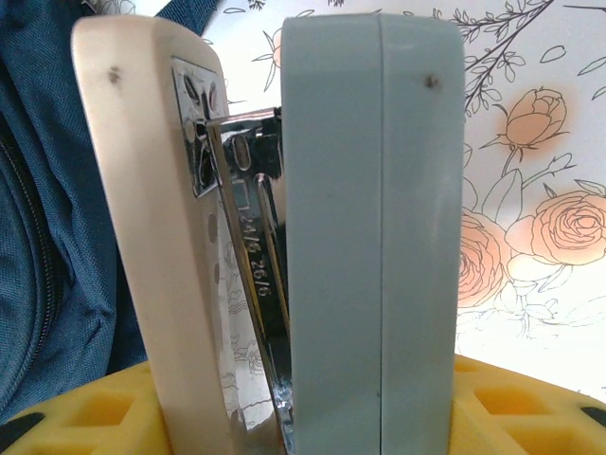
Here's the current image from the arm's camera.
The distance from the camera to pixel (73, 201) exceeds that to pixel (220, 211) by 7.4 centimeters.
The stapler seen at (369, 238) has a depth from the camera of 5.9 centimeters.
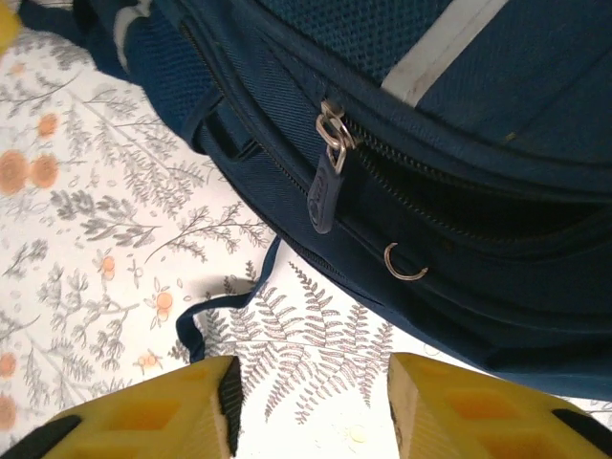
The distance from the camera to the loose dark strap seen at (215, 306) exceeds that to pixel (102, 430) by 17.6 centimeters.
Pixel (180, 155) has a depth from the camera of 26.7 centimeters.
